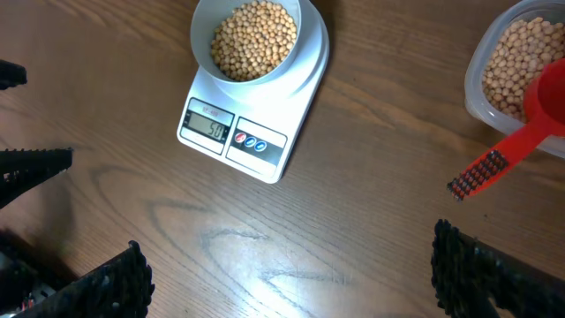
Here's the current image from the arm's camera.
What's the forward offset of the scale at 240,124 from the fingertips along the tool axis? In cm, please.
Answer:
It's 26.4 centimeters.
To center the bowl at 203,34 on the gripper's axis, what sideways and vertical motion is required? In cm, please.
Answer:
To line the gripper up with the bowl at 203,34 in its own frame, it should move 8.6 centimeters left and 6.4 centimeters up.
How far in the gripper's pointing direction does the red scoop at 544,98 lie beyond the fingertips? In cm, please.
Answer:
I'd say 15.7 centimeters.
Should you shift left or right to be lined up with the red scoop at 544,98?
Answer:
Right for the red scoop at 544,98.
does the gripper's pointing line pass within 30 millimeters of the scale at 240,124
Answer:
No
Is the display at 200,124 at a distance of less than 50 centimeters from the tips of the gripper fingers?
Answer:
Yes
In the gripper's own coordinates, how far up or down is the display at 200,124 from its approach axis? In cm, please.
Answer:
Move the gripper 4.3 centimeters down.
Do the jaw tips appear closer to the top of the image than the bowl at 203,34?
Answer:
No.
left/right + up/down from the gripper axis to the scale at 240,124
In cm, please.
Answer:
It's 5.0 centimeters left and 3.9 centimeters down in the gripper's frame.
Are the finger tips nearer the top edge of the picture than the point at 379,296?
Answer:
Yes.
